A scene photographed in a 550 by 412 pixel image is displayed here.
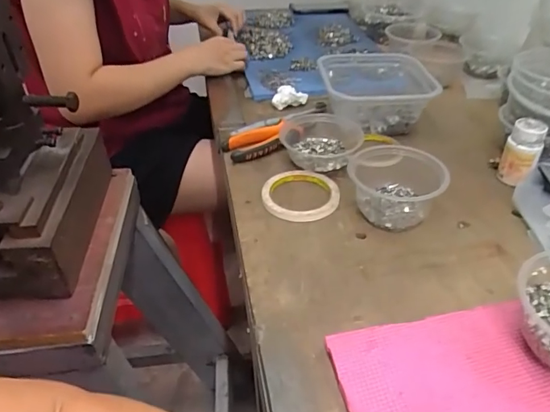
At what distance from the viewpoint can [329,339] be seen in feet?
1.314

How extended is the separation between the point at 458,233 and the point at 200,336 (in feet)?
2.016

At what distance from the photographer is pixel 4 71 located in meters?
0.456

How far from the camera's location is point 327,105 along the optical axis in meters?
0.746

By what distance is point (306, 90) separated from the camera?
78.7 cm

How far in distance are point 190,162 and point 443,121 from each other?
472 millimetres

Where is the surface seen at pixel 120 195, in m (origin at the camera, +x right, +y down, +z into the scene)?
(-0.216, -0.016, 0.666)

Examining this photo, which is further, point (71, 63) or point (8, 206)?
point (71, 63)

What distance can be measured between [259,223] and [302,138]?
0.191 metres

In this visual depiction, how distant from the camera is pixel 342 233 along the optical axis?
527mm

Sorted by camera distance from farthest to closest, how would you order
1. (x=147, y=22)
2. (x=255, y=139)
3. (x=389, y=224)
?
(x=147, y=22) > (x=255, y=139) > (x=389, y=224)

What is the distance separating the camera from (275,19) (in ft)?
3.552

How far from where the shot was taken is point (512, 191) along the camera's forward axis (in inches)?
23.08

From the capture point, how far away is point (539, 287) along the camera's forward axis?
0.396 m

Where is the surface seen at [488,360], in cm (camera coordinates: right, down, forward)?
(18.5, 13.4, 38.3)

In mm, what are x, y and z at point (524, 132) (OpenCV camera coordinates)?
(313, -93, 548)

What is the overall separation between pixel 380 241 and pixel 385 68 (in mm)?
388

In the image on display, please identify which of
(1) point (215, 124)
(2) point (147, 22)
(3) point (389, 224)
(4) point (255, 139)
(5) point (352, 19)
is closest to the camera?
(3) point (389, 224)

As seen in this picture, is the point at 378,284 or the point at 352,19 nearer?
the point at 378,284

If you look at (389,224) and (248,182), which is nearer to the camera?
(389,224)

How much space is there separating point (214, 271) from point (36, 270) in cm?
84.9

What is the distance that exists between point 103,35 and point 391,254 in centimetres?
59.6

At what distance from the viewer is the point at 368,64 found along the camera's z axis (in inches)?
30.31
